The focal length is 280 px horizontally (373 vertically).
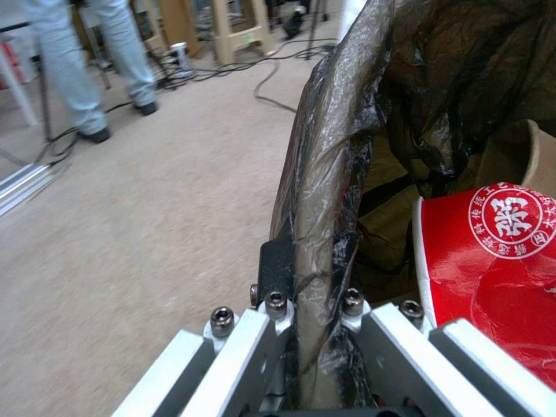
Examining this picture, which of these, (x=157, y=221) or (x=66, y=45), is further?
(x=66, y=45)

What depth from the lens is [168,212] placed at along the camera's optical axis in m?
0.82

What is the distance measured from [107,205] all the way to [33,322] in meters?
0.34

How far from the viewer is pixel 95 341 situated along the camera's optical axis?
1.856 feet

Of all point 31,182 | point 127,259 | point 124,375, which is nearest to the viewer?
point 124,375

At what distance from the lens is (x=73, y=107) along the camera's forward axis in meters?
1.20

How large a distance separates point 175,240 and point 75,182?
589 millimetres

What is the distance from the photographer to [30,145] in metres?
1.36

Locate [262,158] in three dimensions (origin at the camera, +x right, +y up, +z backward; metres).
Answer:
(-0.048, 0.125, -0.922)

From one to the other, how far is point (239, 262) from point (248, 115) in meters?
0.65

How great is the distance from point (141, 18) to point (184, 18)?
19.46 inches

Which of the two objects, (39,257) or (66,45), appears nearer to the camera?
(39,257)

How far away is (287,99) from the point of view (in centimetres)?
120.7

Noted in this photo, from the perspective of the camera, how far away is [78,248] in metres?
0.78

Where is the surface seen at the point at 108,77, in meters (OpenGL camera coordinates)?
(-1.184, 0.696, -1.971)

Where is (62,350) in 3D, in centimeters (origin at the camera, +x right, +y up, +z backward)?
(-43.2, -21.3, -56.3)

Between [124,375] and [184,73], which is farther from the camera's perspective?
[184,73]

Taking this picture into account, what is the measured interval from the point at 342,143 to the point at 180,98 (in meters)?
1.47

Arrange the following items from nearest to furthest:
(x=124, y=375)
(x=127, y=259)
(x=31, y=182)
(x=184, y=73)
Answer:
(x=124, y=375) → (x=127, y=259) → (x=31, y=182) → (x=184, y=73)

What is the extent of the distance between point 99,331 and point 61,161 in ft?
2.86

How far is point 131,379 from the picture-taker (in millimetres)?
504

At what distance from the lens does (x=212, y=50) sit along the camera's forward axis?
6.520ft

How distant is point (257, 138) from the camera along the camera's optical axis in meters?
1.03
